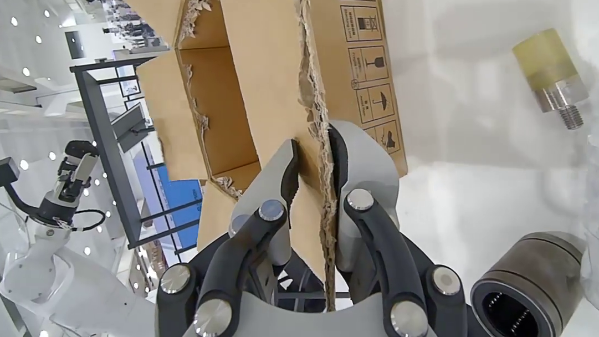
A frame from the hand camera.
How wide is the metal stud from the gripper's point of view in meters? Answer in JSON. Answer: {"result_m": 0.027}
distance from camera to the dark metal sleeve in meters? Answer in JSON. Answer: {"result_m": 0.145}
